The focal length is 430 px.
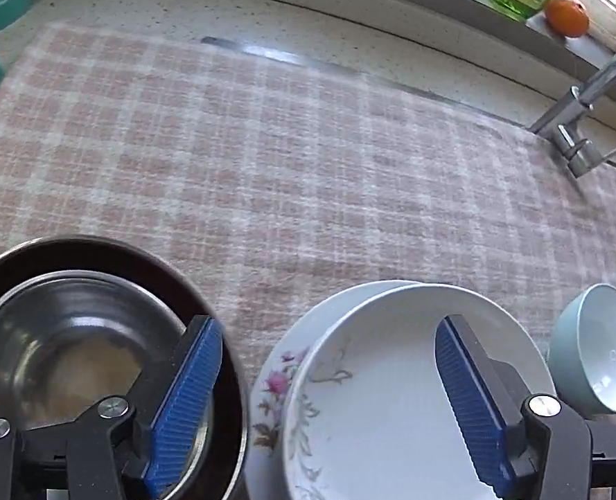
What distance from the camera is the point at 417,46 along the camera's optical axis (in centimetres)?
48.5

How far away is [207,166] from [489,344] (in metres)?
0.222

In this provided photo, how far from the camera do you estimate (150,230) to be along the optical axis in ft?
0.836

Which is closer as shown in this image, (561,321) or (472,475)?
(472,475)

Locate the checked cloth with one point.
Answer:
(267, 167)

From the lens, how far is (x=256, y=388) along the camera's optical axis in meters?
0.215

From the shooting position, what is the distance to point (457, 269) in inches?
12.48

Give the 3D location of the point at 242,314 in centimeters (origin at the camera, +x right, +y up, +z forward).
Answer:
(-4.0, -3.9, 25.3)

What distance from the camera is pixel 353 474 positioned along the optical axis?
0.210 metres

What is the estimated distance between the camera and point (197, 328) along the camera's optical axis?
0.362 ft

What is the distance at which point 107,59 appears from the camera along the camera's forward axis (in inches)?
11.53

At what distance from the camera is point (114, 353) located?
177 millimetres

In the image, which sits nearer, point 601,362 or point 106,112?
point 106,112

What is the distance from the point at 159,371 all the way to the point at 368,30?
0.489m

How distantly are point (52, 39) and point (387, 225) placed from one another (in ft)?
1.047

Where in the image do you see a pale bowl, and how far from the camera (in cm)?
[603,347], 30.4 cm

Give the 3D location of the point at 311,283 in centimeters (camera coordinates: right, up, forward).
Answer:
(0.2, -2.2, 27.7)

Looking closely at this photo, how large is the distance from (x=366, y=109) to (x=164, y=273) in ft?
0.831

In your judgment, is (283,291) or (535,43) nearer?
(283,291)
